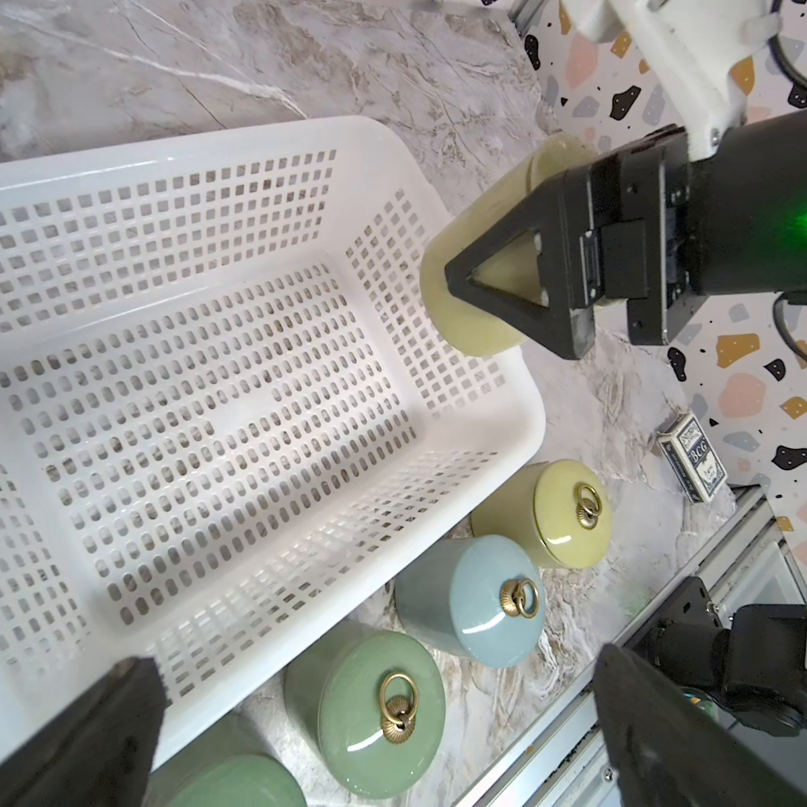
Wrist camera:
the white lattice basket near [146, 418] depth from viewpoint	31.2cm
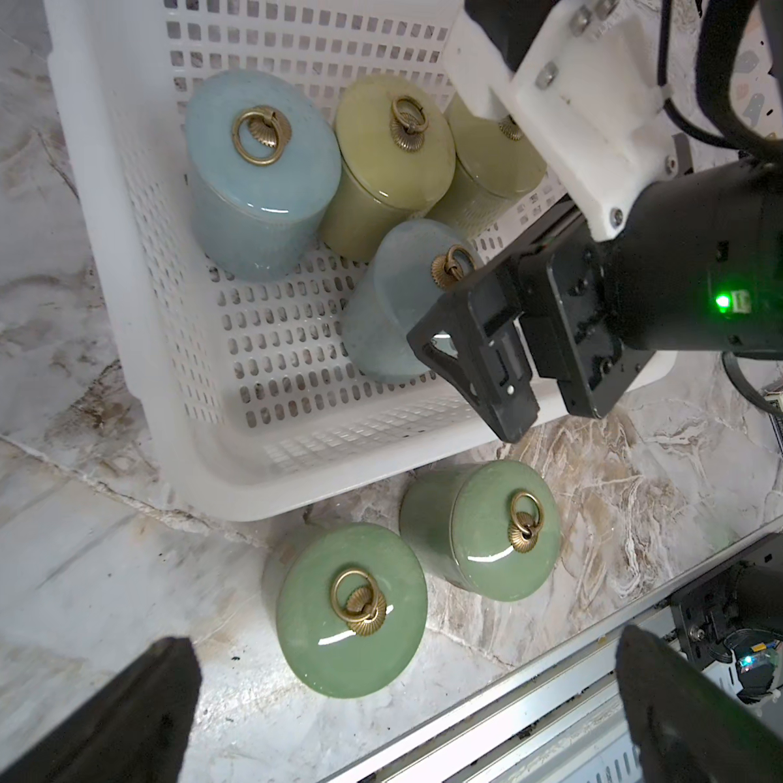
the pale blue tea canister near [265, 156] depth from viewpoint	21.6cm
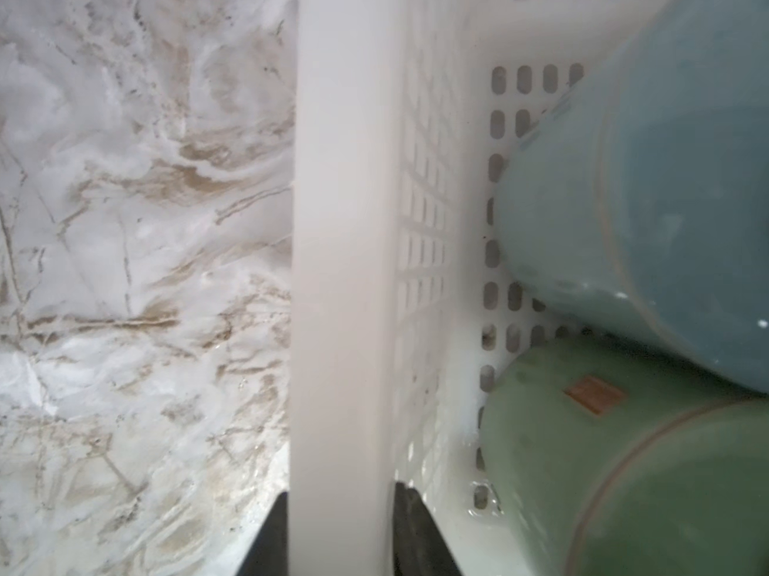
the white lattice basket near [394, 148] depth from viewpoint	6.6cm
